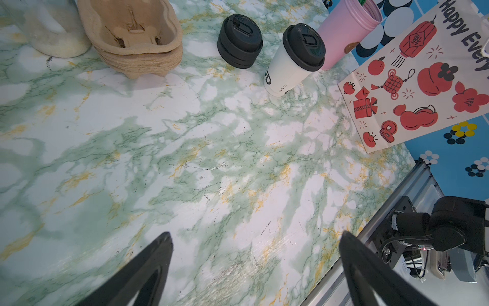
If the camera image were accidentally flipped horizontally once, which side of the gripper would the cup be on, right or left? left
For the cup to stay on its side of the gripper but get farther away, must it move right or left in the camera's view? right
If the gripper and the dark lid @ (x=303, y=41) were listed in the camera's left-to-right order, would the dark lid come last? yes
